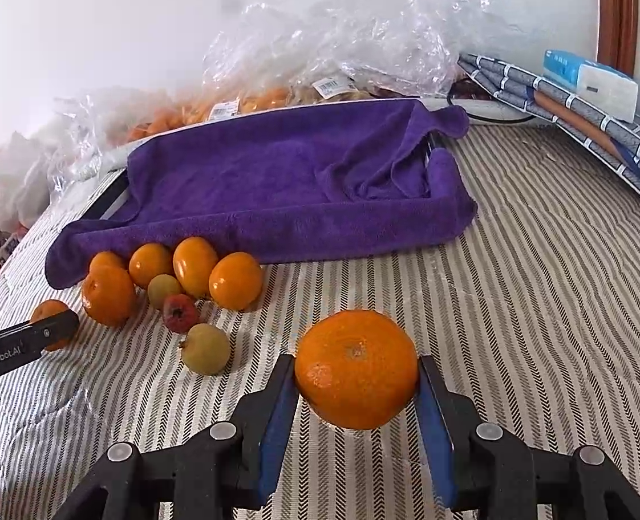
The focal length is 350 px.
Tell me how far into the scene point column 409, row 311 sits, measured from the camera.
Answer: approximately 19.0 centimetres
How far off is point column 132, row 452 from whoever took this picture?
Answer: approximately 6.7 centimetres
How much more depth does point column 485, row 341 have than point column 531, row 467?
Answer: approximately 11.1 centimetres
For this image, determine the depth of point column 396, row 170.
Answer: approximately 27.8 centimetres
